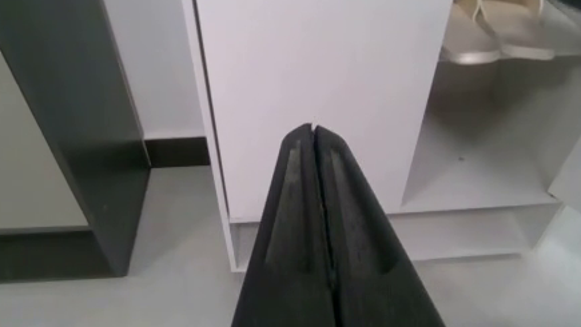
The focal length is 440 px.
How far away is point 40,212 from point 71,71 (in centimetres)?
20.9

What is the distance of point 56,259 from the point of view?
2.327 feet

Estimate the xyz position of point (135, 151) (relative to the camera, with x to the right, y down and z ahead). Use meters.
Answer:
(-0.302, -0.024, 0.845)

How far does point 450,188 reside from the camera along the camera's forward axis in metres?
0.724

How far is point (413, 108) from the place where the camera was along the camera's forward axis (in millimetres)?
548

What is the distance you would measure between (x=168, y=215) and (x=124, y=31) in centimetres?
35.0

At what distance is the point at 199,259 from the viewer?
79.4 cm

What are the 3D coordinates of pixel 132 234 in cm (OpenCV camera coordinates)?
(-29.4, 13.1, 81.1)

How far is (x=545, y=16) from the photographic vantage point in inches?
24.98

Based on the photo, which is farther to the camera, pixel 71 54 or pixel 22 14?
pixel 71 54

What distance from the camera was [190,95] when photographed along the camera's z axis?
33.44 inches

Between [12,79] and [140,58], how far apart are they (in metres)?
0.322

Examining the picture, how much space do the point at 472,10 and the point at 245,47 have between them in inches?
14.03

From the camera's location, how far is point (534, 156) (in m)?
0.752

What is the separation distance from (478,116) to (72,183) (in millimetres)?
698

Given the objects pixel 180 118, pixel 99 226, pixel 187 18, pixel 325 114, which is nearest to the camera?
pixel 187 18

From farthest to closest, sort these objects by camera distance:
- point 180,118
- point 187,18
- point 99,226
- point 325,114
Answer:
point 180,118, point 99,226, point 325,114, point 187,18

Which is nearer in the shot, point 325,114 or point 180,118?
point 325,114

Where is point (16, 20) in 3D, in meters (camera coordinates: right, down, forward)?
(-0.300, -0.156, 0.470)

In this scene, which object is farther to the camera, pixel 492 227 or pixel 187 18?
pixel 492 227

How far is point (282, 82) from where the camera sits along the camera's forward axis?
19.94 inches

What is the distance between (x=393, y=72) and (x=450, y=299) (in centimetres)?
43.8

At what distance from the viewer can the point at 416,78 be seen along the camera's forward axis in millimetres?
519
